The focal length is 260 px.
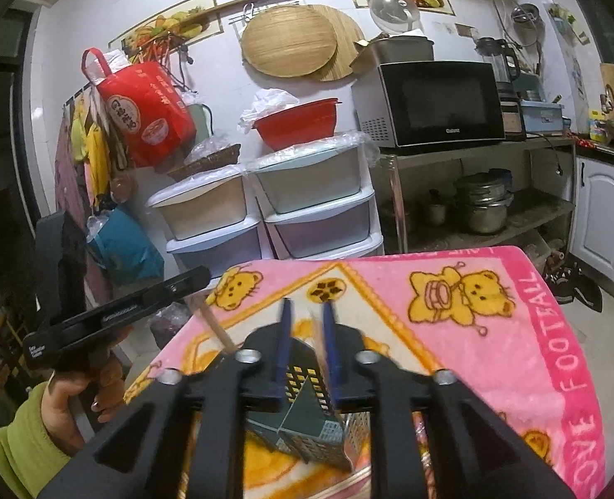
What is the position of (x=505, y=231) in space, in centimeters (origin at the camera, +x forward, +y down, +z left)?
(80.3, -6.9, -80.6)

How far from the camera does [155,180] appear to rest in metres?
0.949

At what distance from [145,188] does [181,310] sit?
0.594 m

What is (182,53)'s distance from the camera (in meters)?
0.758

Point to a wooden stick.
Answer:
(216,325)

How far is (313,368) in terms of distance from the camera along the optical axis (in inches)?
9.32

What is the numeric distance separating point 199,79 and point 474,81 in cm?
103.7

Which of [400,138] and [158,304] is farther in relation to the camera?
[400,138]

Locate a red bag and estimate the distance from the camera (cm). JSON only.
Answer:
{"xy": [147, 113], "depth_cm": 65.7}

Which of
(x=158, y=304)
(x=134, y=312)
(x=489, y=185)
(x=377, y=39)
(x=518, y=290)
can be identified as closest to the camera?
(x=134, y=312)

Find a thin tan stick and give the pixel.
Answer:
(321, 346)

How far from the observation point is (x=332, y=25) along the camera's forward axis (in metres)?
0.753

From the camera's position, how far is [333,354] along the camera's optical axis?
0.083 m

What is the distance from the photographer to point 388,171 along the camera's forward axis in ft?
2.220

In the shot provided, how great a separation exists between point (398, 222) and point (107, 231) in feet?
3.521

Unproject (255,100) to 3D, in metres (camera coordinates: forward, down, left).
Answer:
(0.767, -0.519, 0.178)

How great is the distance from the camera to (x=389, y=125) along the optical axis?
0.673 meters

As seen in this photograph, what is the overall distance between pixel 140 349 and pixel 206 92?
1.546 meters

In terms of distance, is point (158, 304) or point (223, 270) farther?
point (223, 270)

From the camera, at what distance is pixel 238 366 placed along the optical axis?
0.073 m
